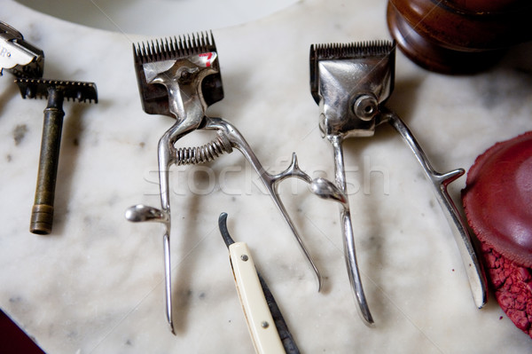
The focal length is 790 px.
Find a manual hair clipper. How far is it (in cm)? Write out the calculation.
Position in the image: (187, 102)
Endpoints: (163, 41), (320, 286)
Apparent span = sqrt((320 - 163)**2 + (286 - 41)**2) = 291 px
Physical span ~ 16.0 cm
Distance = focal length * physical span / apparent span = 790 * 16.0 / 291 = 43.4 cm
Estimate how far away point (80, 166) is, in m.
0.450
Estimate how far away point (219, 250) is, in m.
0.432
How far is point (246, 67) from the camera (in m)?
0.475
